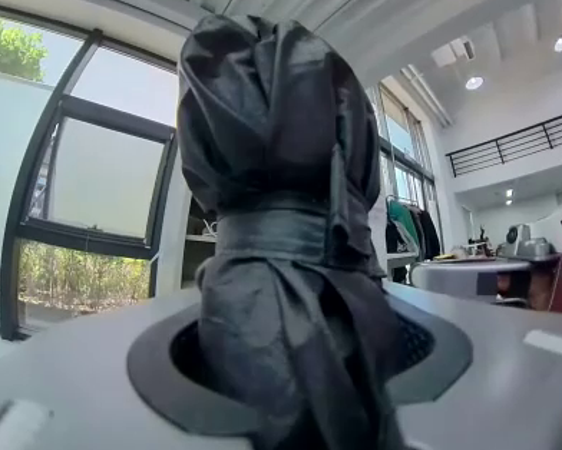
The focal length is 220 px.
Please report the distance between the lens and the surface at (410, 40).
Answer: ~1.16 m.
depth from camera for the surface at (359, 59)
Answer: ~1.62 m.
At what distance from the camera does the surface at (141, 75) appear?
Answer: ~1.37 m.
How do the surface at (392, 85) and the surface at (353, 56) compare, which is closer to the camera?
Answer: The surface at (353, 56).
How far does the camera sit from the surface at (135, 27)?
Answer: ~1.07 m.
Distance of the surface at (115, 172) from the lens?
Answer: ~1.32 m.
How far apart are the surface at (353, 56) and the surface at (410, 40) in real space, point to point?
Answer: ~0.64 m.
